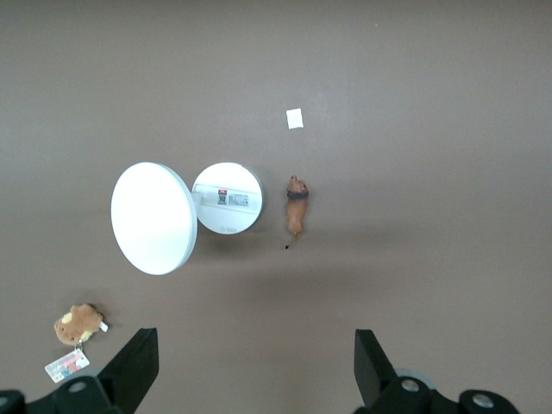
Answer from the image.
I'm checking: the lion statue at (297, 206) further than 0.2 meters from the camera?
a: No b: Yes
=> b
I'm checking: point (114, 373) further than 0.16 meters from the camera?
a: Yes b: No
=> b
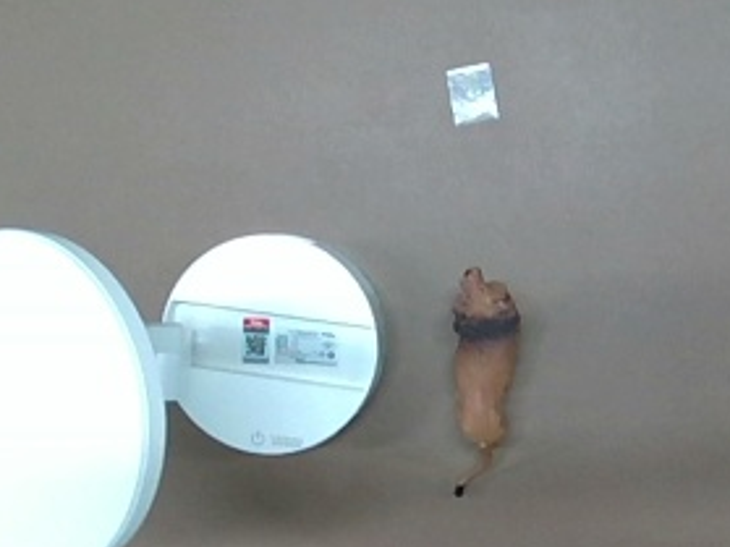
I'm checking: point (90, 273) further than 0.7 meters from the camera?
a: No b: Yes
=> a
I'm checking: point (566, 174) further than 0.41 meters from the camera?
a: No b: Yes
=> b
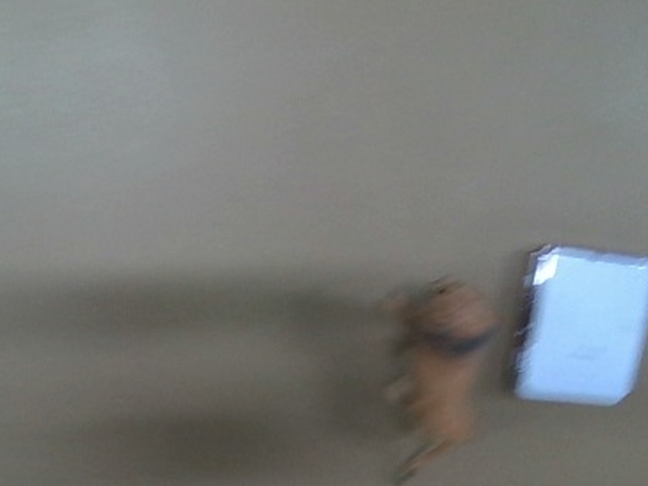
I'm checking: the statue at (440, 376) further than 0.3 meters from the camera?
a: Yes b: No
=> a
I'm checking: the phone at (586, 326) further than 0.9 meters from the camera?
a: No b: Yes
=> a
